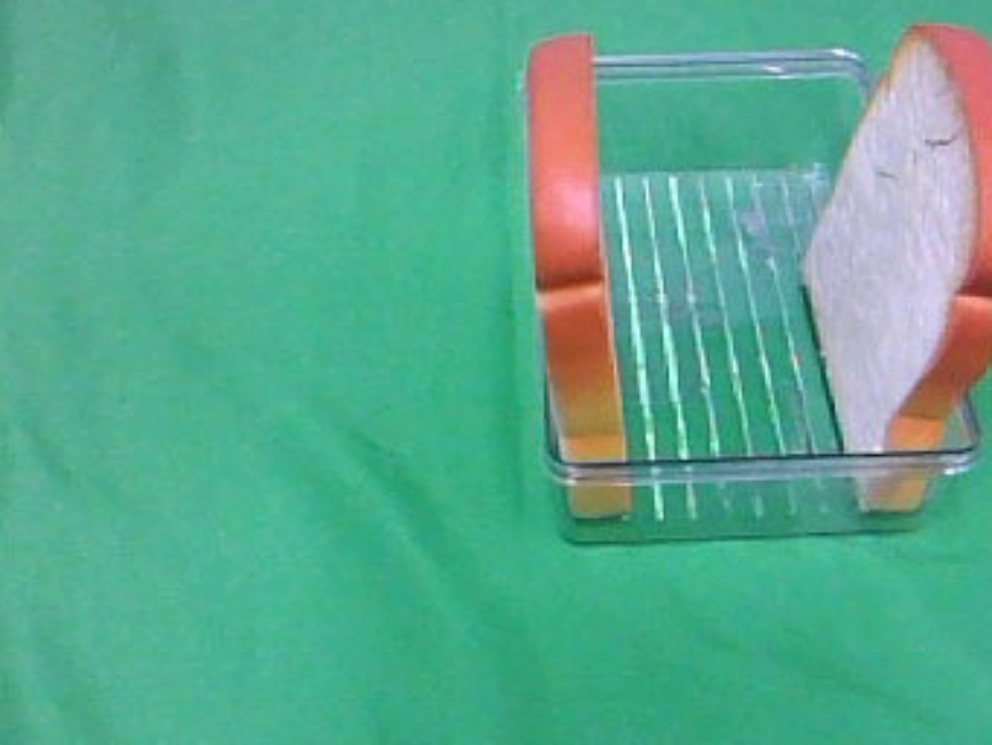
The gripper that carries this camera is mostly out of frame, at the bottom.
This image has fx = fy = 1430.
Q: Determine the axial distance between the fingertips and the bread slice at pixel (917,257). Answer in m. Use a full sentence.
A: Projected onto the approach axis, the distance from the fingertips to the bread slice at pixel (917,257) comes to 0.308m.
Q: The bread slice at pixel (917,257), left or right of the fingertips, and how much in m? Use a full sentence.
A: The lateral shift required before the jaws line up with the bread slice at pixel (917,257) is 0.116m to the right.
